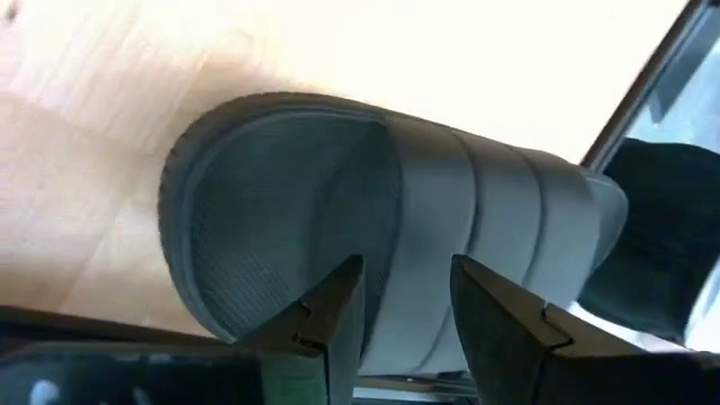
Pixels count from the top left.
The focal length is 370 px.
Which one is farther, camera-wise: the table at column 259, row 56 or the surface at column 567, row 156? surface at column 567, row 156
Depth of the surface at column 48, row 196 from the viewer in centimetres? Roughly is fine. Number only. 10
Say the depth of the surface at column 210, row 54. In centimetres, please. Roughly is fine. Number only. 11
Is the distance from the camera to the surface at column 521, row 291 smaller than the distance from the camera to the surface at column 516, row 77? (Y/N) Y
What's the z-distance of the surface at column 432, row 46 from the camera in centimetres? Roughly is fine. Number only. 15
